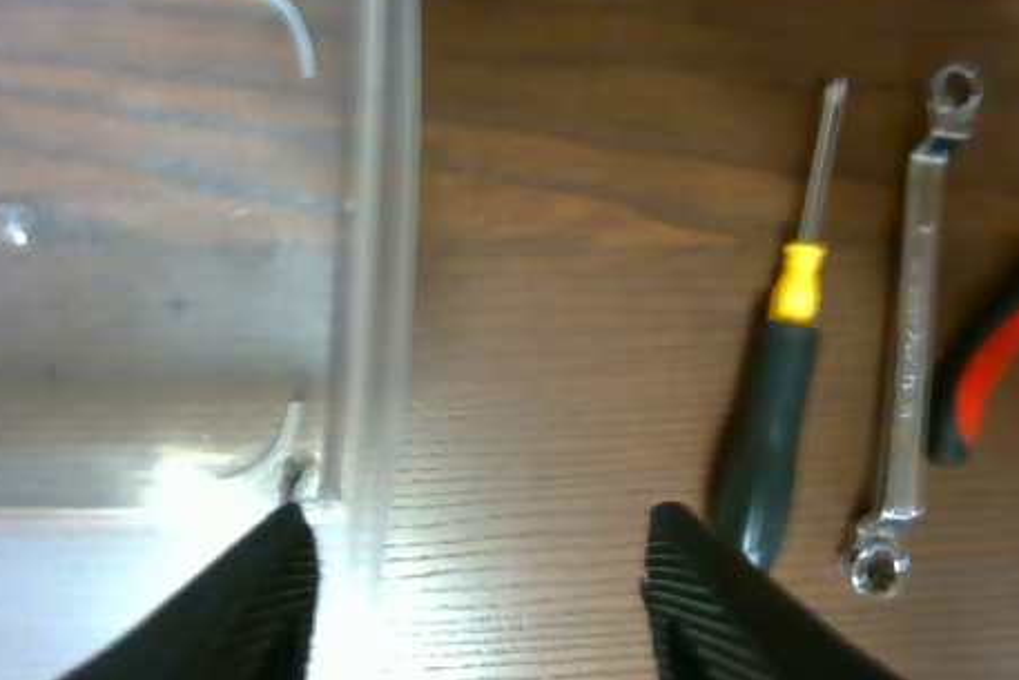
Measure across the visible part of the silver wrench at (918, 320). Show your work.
Physical size ≈ 16.5 cm
Edge pixels: (874, 593), (961, 65)
Size in pixels = sqrt((961 - 874)^2 + (593 - 65)^2) = 535 px
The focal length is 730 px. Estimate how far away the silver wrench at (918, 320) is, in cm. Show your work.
Distance = focal length * physical size / size in pixels = 730 * 16.5 / 535 = 22.5 cm
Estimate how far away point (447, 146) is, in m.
0.205
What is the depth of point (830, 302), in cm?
22.4
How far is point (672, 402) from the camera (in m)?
0.220
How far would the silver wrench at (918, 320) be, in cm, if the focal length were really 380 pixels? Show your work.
Distance = focal length * physical size / size in pixels = 380 * 16.5 / 535 = 11.7 cm
